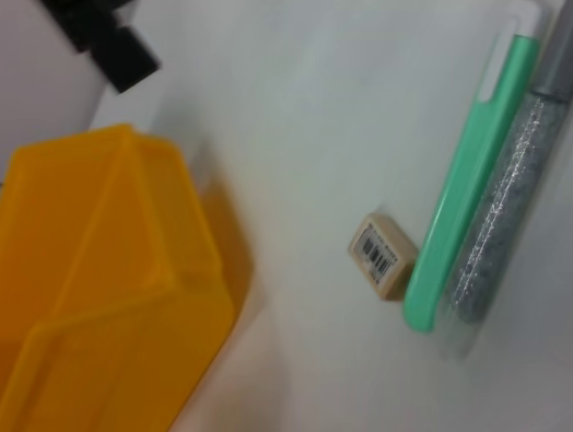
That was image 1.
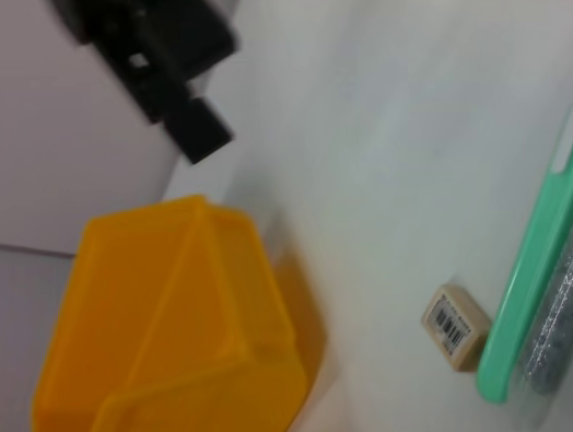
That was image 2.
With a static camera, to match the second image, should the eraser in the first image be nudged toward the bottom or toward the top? toward the bottom
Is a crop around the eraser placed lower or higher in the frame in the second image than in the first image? lower
